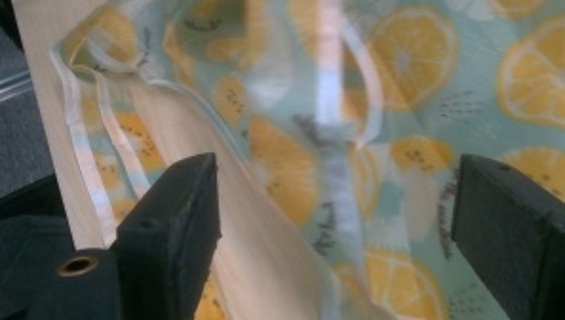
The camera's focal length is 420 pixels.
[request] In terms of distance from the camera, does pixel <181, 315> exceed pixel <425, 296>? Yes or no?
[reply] no
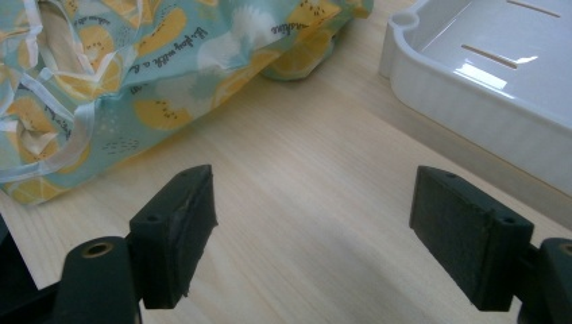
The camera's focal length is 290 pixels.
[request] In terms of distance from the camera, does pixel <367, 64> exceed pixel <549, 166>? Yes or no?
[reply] yes
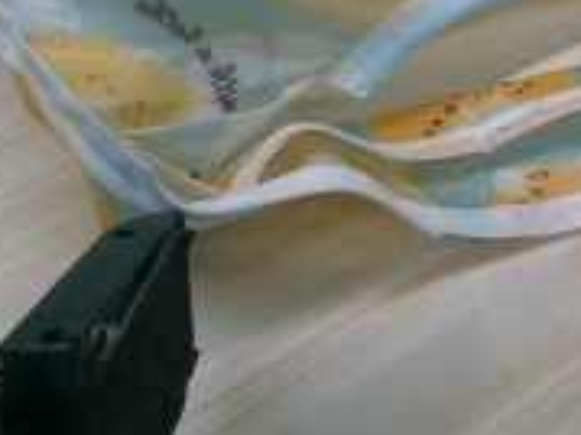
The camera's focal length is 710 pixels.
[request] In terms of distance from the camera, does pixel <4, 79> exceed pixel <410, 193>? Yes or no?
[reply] yes
